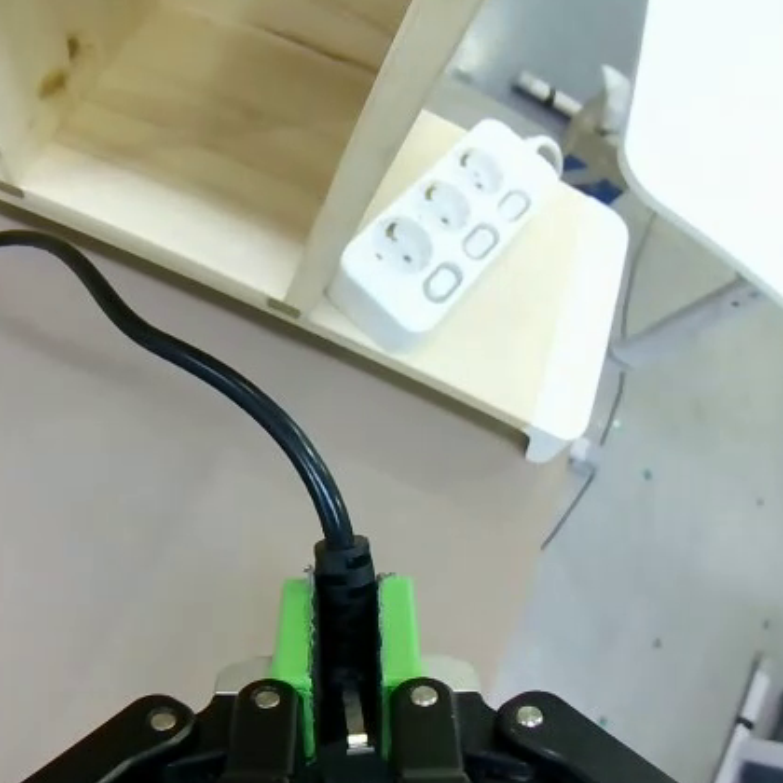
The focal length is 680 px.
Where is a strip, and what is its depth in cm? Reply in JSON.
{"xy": [453, 245], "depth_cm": 39.5}
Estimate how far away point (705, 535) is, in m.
1.556
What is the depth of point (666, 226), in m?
1.703
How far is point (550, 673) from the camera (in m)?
1.397
